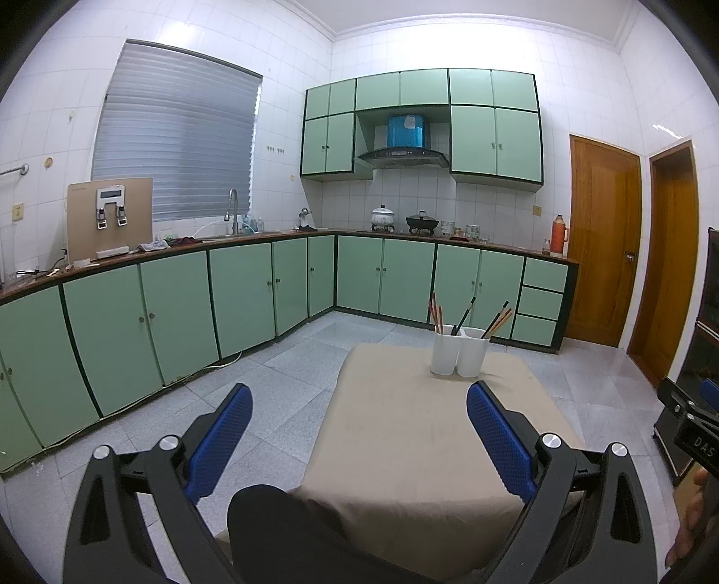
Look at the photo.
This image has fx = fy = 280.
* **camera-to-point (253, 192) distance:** 2174 mm
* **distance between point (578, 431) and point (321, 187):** 3294 mm
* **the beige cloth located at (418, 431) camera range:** 508 mm
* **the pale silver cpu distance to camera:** not found
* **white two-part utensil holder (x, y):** (463, 355)
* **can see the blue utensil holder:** N
